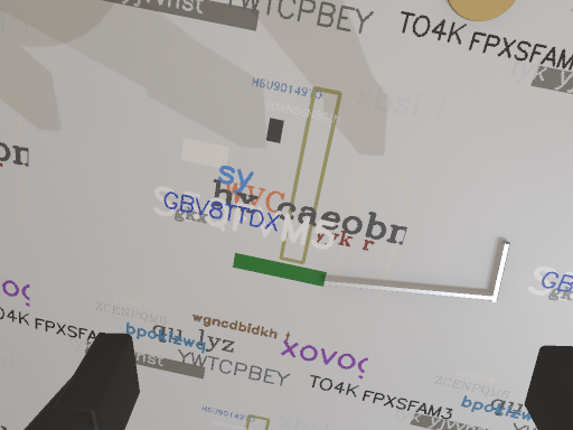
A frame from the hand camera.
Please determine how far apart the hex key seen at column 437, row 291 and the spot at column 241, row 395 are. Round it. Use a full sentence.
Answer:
Between the hex key seen at column 437, row 291 and the spot at column 241, row 395, the distance is 11 cm.
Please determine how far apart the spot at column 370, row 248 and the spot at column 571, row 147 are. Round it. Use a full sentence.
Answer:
Between the spot at column 370, row 248 and the spot at column 571, row 147, the distance is 8 cm.
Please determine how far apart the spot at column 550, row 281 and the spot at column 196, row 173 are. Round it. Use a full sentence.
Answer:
Between the spot at column 550, row 281 and the spot at column 196, row 173, the distance is 15 cm.
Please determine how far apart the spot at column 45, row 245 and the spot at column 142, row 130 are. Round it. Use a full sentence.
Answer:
Between the spot at column 45, row 245 and the spot at column 142, row 130, the distance is 7 cm.
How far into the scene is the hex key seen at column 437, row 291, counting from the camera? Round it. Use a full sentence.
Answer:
The distance from the camera to the hex key seen at column 437, row 291 is 21 cm.
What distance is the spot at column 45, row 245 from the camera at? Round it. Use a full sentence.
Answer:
From the viewpoint of this photo, the spot at column 45, row 245 is 22 cm away.
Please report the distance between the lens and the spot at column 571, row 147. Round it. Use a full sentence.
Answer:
The spot at column 571, row 147 lies at roughly 19 cm from the camera.
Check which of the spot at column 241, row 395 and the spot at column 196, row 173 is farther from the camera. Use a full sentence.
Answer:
When the spot at column 241, row 395 and the spot at column 196, row 173 are compared by camera distance, the farther is the spot at column 241, row 395.
